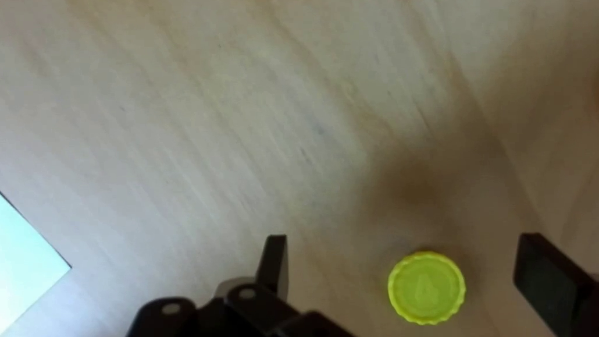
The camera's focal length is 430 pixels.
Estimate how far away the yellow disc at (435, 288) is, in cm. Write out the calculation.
Real size ≈ 3.2 cm
Edges: (388, 288), (465, 288)
Size in pixels = 465 - 388 = 77 px
Distance = focal length * real size / size in pixels = 430 * 3.2 / 77 = 17.9 cm
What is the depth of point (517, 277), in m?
0.159
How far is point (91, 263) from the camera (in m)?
0.195
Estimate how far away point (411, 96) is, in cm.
16.9
